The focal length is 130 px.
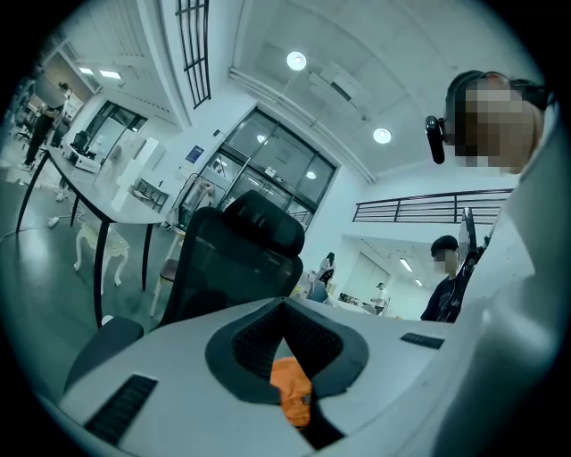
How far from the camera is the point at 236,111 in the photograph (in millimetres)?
3175

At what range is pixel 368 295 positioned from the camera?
18.531 ft

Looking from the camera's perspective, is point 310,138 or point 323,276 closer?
point 323,276

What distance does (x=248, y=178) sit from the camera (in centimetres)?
373.4

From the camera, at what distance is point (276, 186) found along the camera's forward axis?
4.041 meters

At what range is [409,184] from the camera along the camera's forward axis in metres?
3.293

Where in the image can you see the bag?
(290, 389)

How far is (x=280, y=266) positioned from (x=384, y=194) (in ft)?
16.442

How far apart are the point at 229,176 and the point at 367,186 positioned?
5101 millimetres

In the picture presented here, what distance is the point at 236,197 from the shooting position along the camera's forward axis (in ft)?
11.958

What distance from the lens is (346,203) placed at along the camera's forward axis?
4.722 m

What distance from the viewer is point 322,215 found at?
14.462 feet

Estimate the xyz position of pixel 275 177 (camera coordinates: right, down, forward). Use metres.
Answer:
(-0.352, -1.574, 3.929)

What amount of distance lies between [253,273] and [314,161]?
197.49 inches

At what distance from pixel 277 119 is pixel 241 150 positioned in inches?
68.24

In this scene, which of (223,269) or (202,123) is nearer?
(223,269)

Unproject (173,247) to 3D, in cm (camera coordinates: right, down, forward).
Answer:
(-102.9, 16.9, 101.3)

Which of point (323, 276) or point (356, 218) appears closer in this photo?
point (323, 276)
